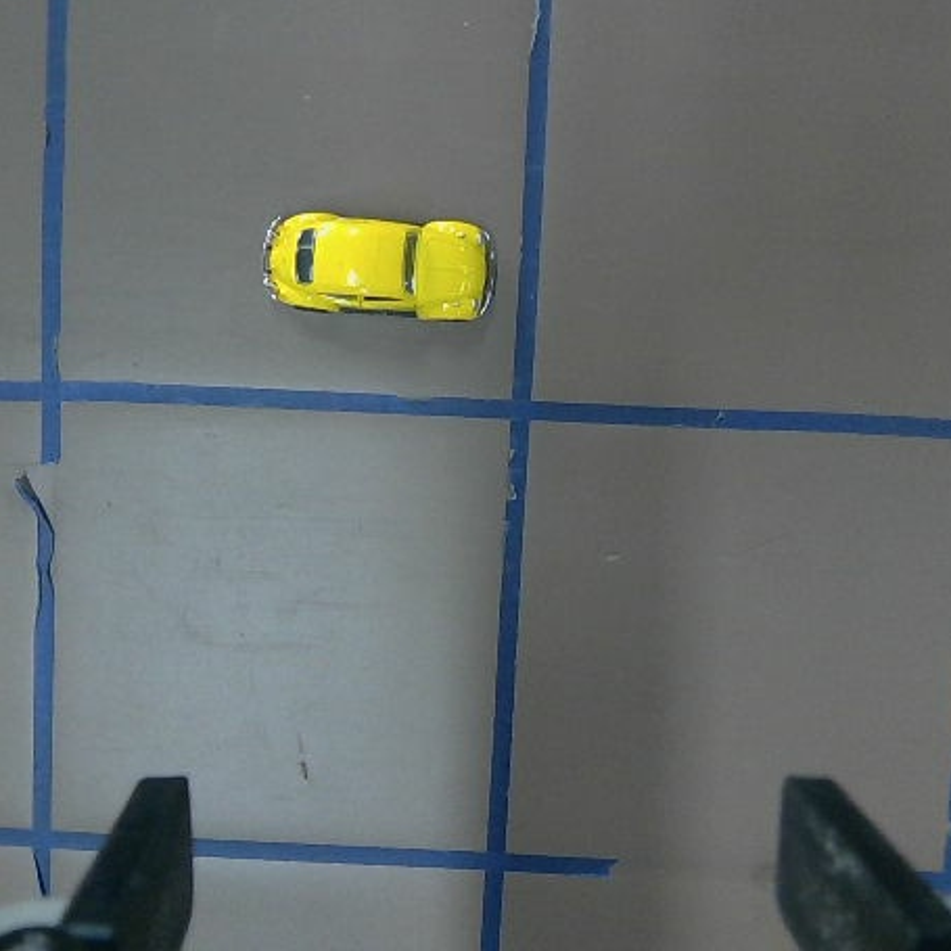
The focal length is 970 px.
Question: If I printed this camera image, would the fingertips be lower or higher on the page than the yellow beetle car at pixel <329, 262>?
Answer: lower

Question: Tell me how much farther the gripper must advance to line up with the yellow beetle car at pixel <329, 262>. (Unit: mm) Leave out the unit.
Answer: 304

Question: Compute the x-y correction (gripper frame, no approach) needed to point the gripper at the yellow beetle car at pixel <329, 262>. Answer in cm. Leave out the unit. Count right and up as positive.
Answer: [-4.7, 11.5]

